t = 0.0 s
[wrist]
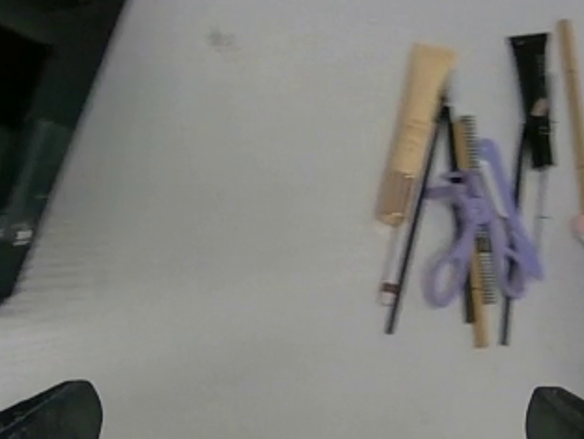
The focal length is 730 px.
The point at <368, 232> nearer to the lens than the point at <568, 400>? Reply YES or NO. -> NO
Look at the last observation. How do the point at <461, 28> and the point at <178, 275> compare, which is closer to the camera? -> The point at <178, 275>
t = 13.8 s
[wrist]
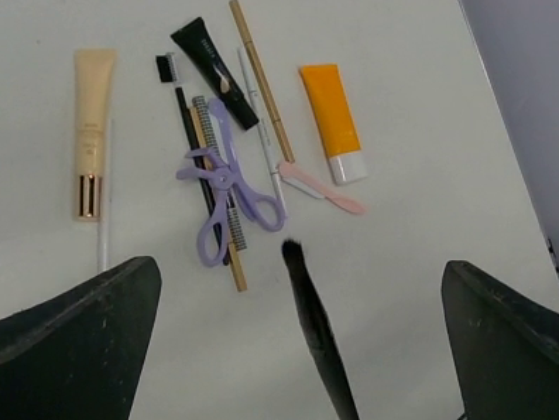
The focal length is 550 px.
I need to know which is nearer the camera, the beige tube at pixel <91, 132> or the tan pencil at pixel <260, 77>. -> The beige tube
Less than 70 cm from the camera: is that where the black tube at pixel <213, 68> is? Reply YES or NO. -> YES
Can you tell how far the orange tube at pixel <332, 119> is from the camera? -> Approx. 51.1 cm
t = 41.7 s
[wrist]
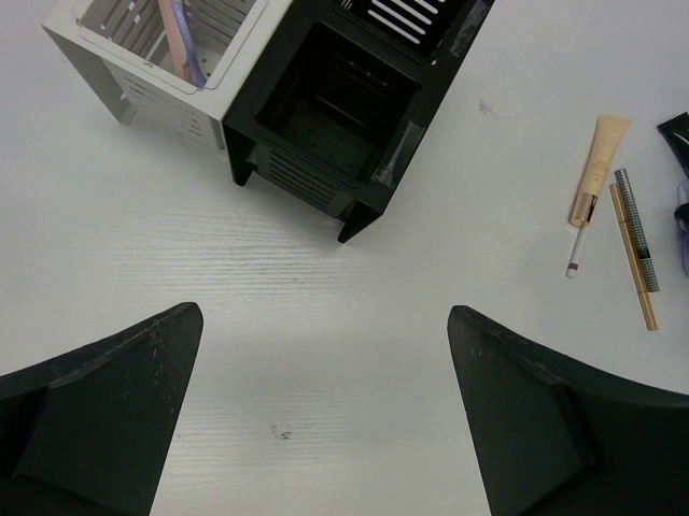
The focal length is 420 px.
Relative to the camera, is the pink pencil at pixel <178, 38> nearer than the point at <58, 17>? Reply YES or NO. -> NO
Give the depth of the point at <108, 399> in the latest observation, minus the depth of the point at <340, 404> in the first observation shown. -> -33.7 cm
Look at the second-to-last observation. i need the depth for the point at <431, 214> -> Approx. 58.6 cm
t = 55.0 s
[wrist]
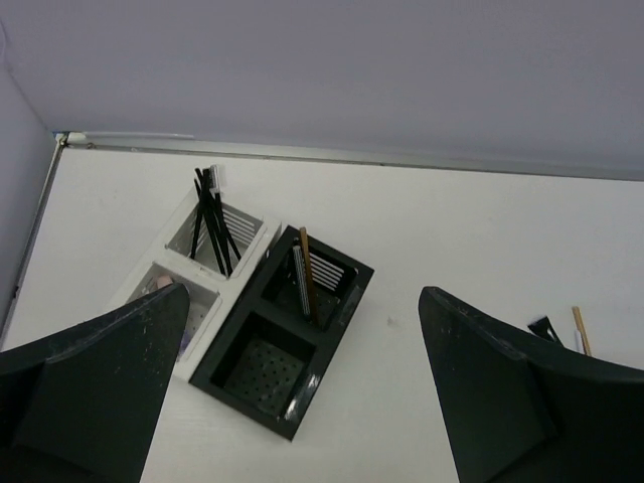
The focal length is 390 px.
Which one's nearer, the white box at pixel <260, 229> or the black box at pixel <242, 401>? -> The black box
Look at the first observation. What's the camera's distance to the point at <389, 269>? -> Approx. 45.7 cm
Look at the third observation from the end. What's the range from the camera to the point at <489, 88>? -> Approx. 68.4 cm
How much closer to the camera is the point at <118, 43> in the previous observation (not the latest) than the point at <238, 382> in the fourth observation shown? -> 19.0 cm
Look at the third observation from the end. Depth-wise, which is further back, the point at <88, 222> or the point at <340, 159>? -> The point at <340, 159>
